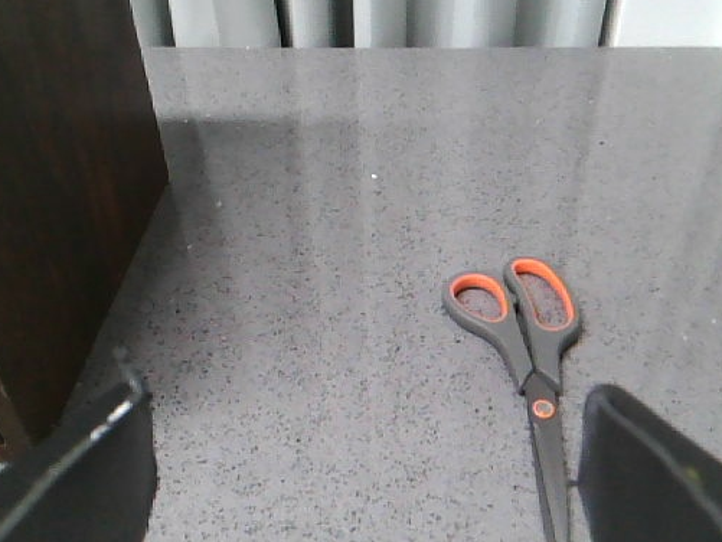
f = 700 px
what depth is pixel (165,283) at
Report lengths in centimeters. 45.1 cm.
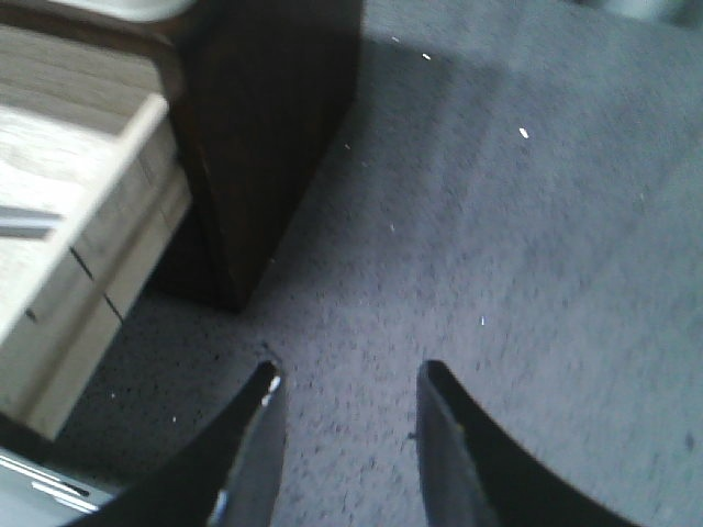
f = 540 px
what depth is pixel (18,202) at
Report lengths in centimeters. 26.3 cm.
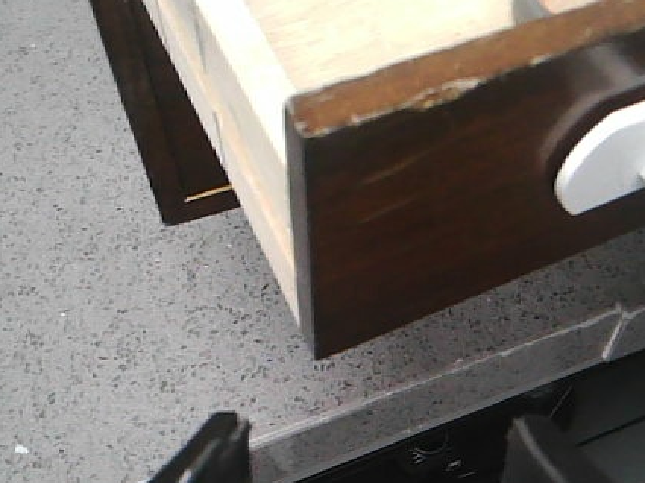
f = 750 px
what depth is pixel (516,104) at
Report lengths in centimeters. 13.5 cm.
